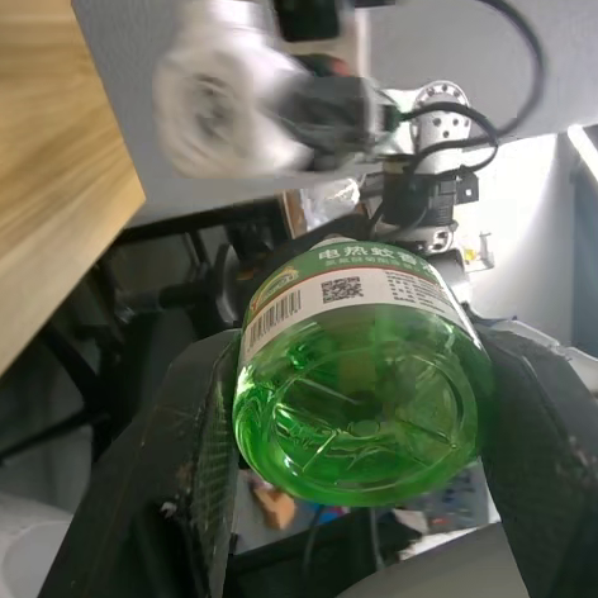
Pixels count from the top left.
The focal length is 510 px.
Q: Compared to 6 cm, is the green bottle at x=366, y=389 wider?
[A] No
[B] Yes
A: A
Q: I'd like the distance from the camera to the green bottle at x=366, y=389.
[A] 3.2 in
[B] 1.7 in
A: A
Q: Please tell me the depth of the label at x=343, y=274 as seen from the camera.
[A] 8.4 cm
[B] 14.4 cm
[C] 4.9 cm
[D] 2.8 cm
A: A
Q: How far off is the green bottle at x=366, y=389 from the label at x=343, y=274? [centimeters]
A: 1.9 cm
